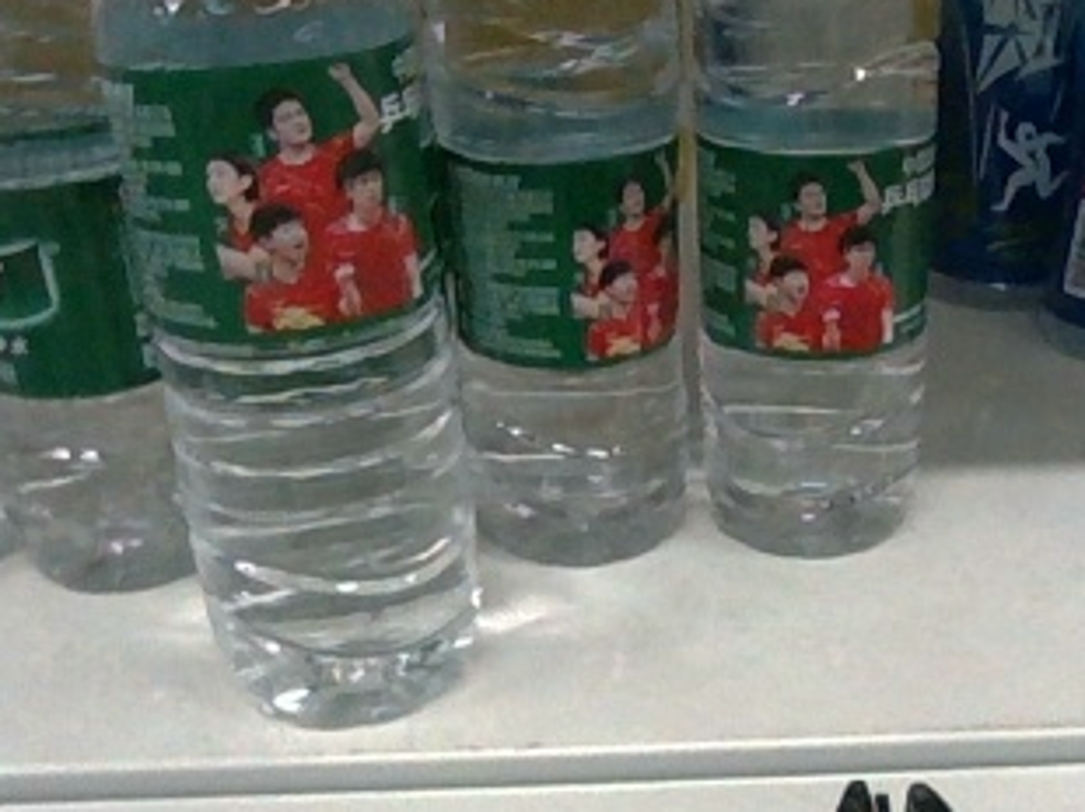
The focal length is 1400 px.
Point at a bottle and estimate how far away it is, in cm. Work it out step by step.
Pixel: (260, 61)
Edges: (129, 196), (431, 158)
Apparent size = √((431 − 129)² + (196 − 158)²) = 304 px
Physical size ≈ 5.8 cm
Distance from the camera = focal length × physical size / apparent size = 1400 × 5.8 / 304 = 26.7 cm
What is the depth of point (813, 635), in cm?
36.6
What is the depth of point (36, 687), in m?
0.343
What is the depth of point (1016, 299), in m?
0.559
